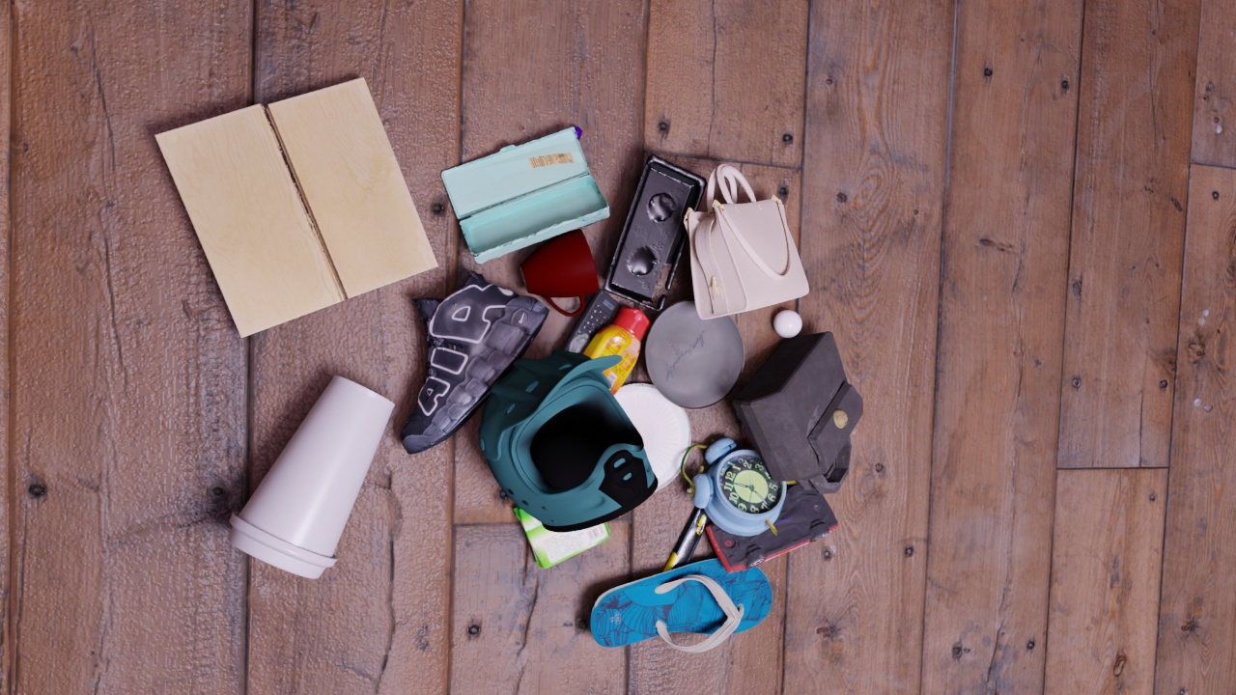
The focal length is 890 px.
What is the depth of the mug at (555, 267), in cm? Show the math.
Edges: (549, 239), (575, 316)
Physical size across the line of sight: about 10.6 cm
Size in pixels = sqrt((575 - 549)^2 + (316 - 239)^2) = 81 px
Distance = focal length * physical size / size in pixels = 890 * 10.6 / 81 = 116.5 cm
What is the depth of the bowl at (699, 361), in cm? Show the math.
Edges: (690, 300), (690, 409)
Physical size across the line of sight: about 15.0 cm
Size in pixels = 409 - 300 = 109 px
Distance = focal length * physical size / size in pixels = 890 * 15.0 / 109 = 122.5 cm
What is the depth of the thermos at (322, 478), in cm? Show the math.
Edges: (352, 380), (272, 565)
Physical size across the line of sight: about 24.0 cm
Size in pixels = sqrt((352 - 272)^2 + (565 - 380)^2) = 202 px
Distance = focal length * physical size / size in pixels = 890 * 24.0 / 202 = 105.7 cm
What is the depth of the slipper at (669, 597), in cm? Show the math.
Edges: (590, 612), (772, 591)
Physical size across the line of sight: about 25.4 cm
Size in pixels = sqrt((772 - 590)^2 + (612 - 591)^2) = 183 px
Distance = focal length * physical size / size in pixels = 890 * 25.4 / 183 = 123.5 cm
